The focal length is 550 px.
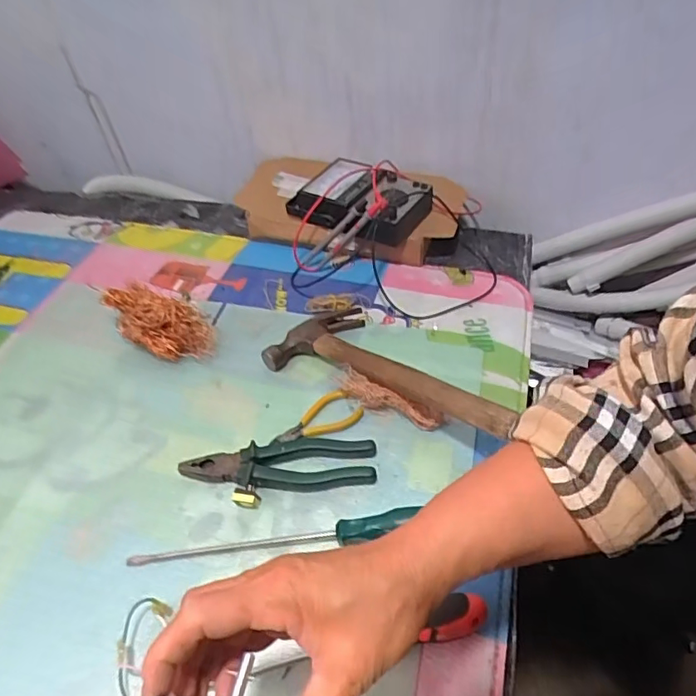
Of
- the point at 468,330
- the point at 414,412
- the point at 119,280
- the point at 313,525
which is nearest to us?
the point at 313,525

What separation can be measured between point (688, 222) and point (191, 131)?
75.7 centimetres

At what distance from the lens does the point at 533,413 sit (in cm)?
32.8

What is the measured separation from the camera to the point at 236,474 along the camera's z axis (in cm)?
53.7

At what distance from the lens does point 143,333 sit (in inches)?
25.36

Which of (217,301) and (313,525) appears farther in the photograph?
(217,301)

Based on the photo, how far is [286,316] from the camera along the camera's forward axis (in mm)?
697

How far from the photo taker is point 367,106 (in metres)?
0.768

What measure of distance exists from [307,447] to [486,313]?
11.56 inches

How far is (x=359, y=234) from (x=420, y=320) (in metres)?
0.145

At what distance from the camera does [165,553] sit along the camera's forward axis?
1.656 ft

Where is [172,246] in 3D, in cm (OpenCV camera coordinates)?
(-26.1, -15.1, 80.9)

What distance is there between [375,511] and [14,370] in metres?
0.467

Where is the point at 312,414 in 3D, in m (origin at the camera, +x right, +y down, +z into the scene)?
(-0.038, 0.073, 0.593)

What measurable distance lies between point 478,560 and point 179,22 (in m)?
0.733

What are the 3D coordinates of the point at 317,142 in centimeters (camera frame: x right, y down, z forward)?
(-4.9, -33.1, 87.7)

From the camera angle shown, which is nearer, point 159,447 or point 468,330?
point 159,447

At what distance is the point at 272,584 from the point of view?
0.869 feet

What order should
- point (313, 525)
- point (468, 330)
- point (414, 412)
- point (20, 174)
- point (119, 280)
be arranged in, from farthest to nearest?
point (20, 174)
point (119, 280)
point (468, 330)
point (414, 412)
point (313, 525)

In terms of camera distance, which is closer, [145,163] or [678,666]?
[678,666]

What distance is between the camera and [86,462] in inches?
22.65

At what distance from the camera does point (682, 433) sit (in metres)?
0.297

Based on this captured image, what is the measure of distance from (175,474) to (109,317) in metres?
0.246
